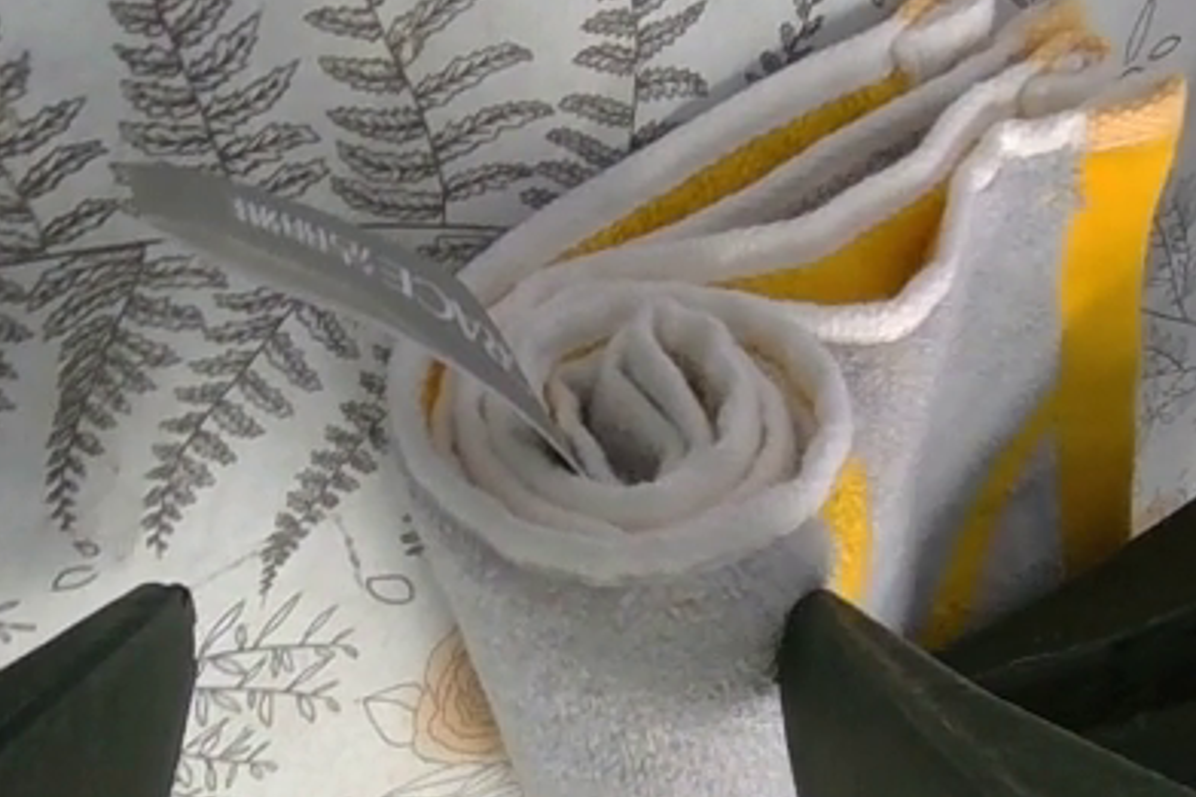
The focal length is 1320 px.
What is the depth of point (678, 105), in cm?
16.4
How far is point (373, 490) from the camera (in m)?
0.173
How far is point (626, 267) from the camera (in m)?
0.159
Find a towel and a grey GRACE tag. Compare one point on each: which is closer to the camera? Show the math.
Towel: at (819, 306), depth ≈ 16.3 cm
Grey GRACE tag: at (306, 251), depth ≈ 13.3 cm
Comparison: 13.3 < 16.3
Closer to the camera: grey GRACE tag
